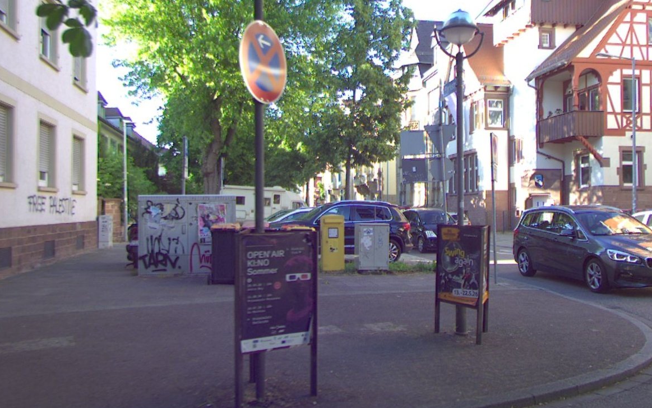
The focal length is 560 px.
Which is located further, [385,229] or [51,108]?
[51,108]

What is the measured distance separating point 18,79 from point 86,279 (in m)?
4.57

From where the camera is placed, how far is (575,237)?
1125cm

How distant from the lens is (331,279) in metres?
11.0

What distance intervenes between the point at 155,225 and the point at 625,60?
27.1 m

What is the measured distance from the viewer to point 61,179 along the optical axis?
49.1 feet

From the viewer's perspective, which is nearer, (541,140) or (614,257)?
(614,257)

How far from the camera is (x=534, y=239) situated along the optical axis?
42.0 feet

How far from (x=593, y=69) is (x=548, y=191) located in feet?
23.1

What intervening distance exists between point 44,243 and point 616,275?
1252 centimetres

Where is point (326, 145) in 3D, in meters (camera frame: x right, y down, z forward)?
(0.03, -2.53, 24.99)

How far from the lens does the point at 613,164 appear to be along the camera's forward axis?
2874cm

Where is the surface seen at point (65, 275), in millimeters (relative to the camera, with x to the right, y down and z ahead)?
(-5211, 1386, 11337)

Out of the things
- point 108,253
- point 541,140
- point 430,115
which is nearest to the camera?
point 108,253

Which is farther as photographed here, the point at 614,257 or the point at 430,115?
the point at 430,115

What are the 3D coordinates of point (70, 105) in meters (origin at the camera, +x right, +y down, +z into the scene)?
(-7.09, -2.64, 15.63)

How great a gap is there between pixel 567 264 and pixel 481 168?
82.2ft

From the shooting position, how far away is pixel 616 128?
28.8m

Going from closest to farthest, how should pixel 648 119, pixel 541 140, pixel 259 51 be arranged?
pixel 259 51
pixel 648 119
pixel 541 140

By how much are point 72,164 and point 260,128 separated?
27.5m

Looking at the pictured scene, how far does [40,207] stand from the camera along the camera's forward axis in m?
13.3

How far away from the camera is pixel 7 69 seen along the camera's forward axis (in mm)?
11366

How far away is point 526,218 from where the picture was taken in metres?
13.4
